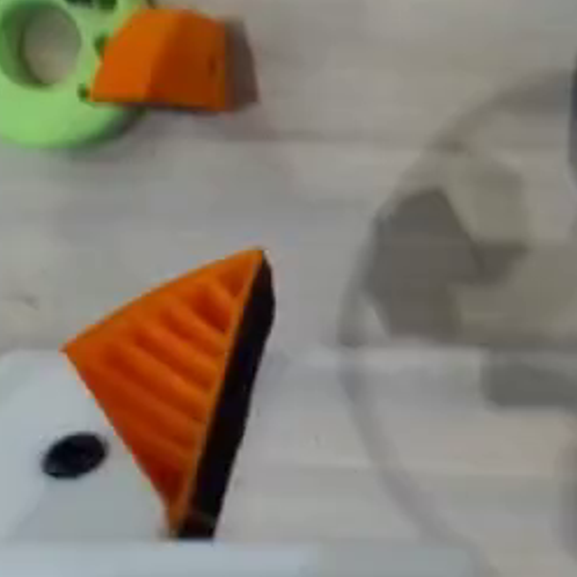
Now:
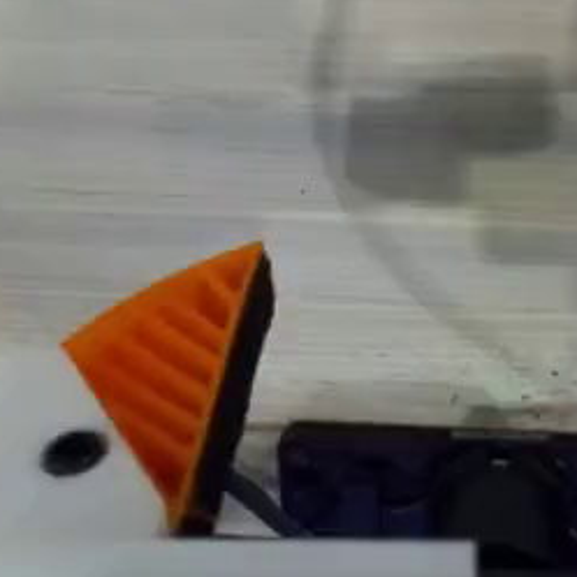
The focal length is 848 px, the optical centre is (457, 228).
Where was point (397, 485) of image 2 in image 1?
out of view
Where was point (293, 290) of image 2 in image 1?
[302, 535]
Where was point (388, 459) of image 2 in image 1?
out of view
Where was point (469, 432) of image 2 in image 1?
out of view
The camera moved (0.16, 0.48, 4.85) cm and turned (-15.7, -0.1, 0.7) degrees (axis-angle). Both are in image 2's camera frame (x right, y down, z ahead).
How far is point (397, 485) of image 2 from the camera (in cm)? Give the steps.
In image 1: out of view, so can't triangulate
Depth ≈ 38.0 cm
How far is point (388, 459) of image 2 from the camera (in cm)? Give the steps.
In image 1: out of view, so can't triangulate
Depth ≈ 37.7 cm
